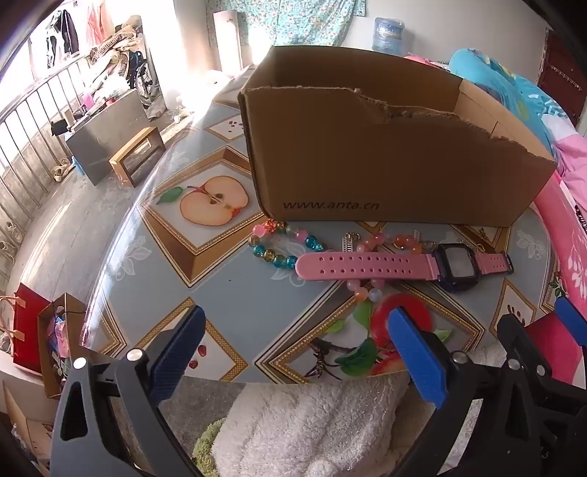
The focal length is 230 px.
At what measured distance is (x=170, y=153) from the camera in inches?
10.34

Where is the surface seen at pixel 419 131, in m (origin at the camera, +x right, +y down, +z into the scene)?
(0.076, -0.070, 0.109)

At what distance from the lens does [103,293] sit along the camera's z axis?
15.9cm

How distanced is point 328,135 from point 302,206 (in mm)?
65

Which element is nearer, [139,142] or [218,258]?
[218,258]

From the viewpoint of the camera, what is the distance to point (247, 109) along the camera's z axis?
0.347 feet

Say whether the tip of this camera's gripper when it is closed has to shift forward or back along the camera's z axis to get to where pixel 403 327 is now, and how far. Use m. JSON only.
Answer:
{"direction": "back", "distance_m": 0.038}

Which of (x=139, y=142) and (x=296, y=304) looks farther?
(x=139, y=142)

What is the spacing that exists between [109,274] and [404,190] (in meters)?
0.279

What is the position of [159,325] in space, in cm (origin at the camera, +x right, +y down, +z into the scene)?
(-10.6, 6.1, 14.6)

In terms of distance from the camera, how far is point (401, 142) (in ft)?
0.386

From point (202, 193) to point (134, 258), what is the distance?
0.317 ft

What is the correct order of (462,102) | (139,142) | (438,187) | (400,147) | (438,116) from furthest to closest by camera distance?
(139,142)
(462,102)
(438,187)
(400,147)
(438,116)

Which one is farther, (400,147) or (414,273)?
(414,273)

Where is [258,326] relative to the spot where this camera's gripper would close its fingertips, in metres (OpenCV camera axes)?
(-0.025, 0.020, 0.018)

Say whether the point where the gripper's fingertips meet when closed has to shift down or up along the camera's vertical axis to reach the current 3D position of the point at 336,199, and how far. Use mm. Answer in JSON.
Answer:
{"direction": "up", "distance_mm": 71}

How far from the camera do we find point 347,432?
130mm

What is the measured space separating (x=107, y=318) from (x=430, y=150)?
292mm

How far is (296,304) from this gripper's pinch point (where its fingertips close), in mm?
27

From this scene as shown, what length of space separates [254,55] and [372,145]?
2269mm

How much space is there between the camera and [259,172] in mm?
147

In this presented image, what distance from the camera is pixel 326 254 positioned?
15.1 centimetres

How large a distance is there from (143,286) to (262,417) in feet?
0.521

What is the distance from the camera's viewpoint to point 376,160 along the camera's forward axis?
13.2cm

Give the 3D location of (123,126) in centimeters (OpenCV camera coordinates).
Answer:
(-105.0, -74.1, 93.6)

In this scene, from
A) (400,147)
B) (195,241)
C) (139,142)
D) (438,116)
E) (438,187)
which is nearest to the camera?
(438,116)

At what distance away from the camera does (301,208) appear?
17.5cm
